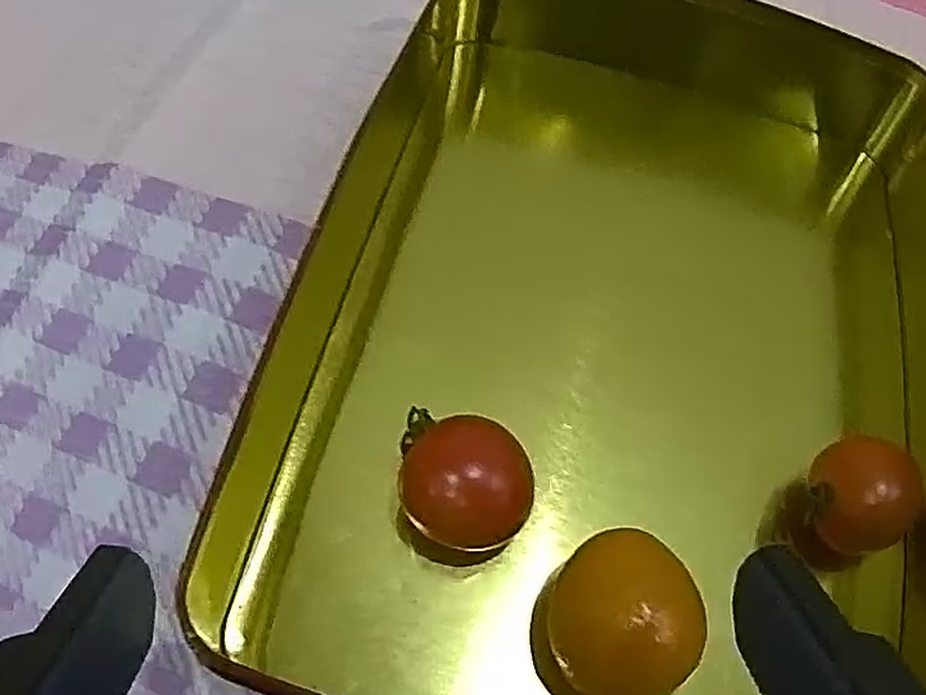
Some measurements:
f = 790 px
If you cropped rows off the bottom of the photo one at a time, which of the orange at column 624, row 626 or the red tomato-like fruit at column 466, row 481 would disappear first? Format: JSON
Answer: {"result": "the orange"}
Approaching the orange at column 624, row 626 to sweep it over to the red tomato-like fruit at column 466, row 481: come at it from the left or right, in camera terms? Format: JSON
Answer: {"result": "right"}
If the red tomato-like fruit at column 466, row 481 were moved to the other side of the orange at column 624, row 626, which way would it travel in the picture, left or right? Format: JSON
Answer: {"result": "right"}
